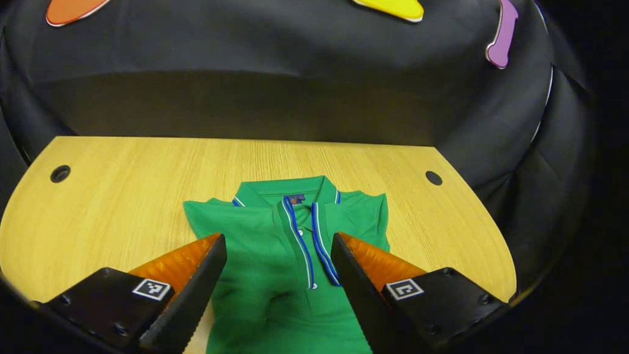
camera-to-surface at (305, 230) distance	28 centimeters
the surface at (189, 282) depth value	7 centimeters
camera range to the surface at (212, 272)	10 centimeters
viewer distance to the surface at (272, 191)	32 centimeters
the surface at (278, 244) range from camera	25 centimeters
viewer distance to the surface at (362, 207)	33 centimeters
